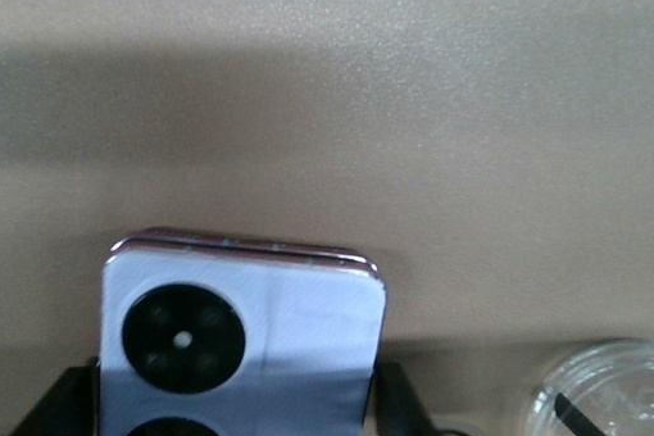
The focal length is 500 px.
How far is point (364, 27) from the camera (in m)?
0.130
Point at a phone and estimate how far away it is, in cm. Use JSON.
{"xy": [240, 343], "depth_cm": 13.3}
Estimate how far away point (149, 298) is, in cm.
13.0
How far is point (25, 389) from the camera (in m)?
0.156
